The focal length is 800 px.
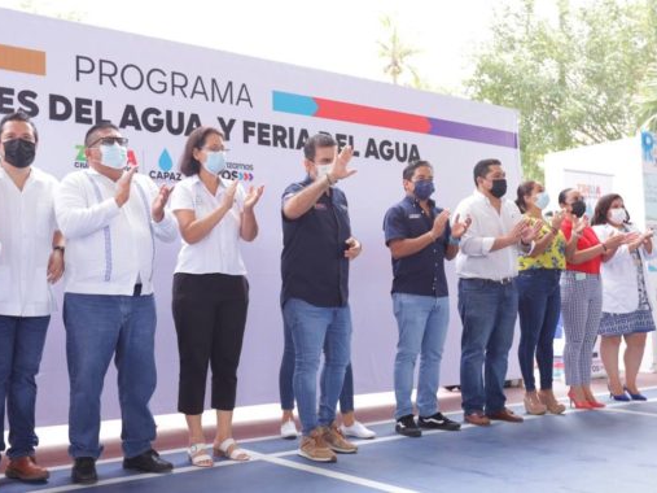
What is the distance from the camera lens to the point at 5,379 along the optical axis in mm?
3256

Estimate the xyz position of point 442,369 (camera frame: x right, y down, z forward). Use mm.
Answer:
(828, 890, 5823)

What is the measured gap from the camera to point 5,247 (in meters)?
3.30

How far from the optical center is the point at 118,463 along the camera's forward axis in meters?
3.76

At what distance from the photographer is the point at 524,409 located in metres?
5.39

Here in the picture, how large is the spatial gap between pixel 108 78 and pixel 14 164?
3.88 ft

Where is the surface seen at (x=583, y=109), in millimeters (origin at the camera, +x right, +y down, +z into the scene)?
(5282, -2831, 16674)

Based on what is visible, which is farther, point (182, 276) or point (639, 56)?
point (639, 56)

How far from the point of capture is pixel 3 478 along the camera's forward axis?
11.4ft

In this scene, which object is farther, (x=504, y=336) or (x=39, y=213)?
(x=504, y=336)

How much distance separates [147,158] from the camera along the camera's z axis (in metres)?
4.45

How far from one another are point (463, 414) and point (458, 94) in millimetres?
14614

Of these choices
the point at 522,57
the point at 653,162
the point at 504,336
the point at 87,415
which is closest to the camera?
the point at 87,415

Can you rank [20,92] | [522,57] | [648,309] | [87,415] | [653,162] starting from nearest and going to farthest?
[87,415]
[20,92]
[648,309]
[653,162]
[522,57]

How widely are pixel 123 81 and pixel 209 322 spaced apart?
5.15 feet

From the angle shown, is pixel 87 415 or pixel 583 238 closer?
pixel 87 415

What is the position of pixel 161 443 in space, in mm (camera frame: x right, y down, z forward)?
(-914, 1073, 4335)

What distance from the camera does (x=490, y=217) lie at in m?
4.80

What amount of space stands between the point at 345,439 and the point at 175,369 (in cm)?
105

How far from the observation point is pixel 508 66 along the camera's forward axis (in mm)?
17148

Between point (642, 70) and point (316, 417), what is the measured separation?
15725 mm

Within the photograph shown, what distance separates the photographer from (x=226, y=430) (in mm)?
3847

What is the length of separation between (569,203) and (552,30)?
13.6 metres
